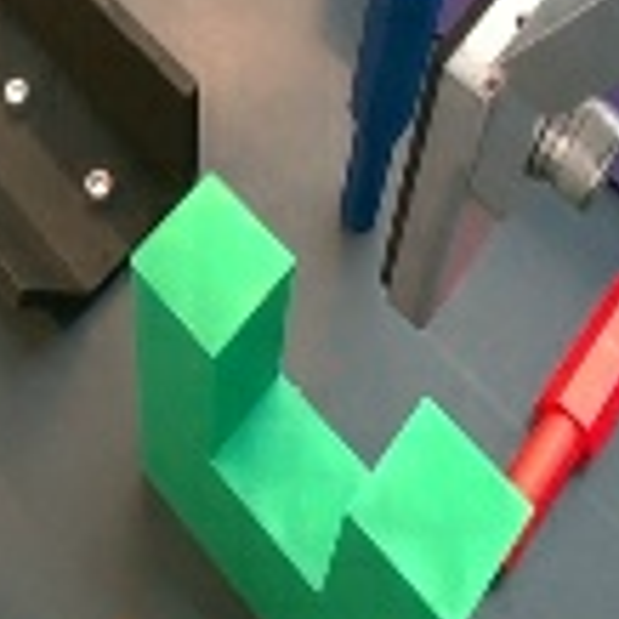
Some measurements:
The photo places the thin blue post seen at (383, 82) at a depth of 29.4 centimetres.
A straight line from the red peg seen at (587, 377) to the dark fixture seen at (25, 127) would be 22.1 centimetres long.
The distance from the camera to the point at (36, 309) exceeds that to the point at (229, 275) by 10.2 centimetres.
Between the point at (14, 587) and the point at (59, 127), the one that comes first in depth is the point at (14, 587).
